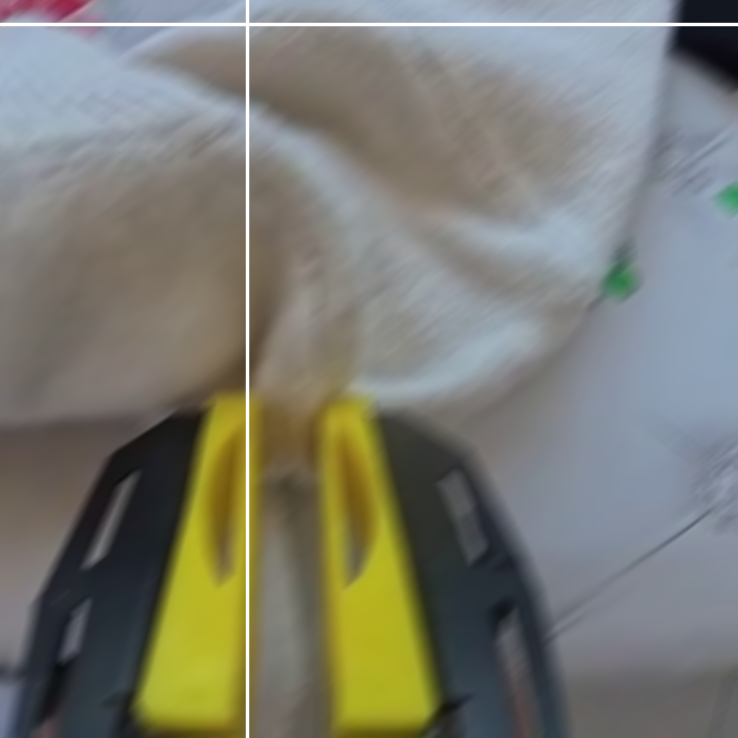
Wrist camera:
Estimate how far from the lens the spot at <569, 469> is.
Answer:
It's roughly 183 millimeters from the lens.
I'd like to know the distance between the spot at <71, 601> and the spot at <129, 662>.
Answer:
~14 millimeters
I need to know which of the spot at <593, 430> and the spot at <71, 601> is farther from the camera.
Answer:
It's the spot at <593, 430>.
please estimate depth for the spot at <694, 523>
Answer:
It's 177 millimeters away.
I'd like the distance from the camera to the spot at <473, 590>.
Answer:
Estimated at 75 millimeters.
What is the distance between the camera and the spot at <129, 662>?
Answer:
57 millimeters.
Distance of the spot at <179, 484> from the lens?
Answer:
The camera is 86 millimeters from the spot at <179, 484>.
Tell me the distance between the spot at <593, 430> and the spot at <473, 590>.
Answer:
Around 129 millimeters.
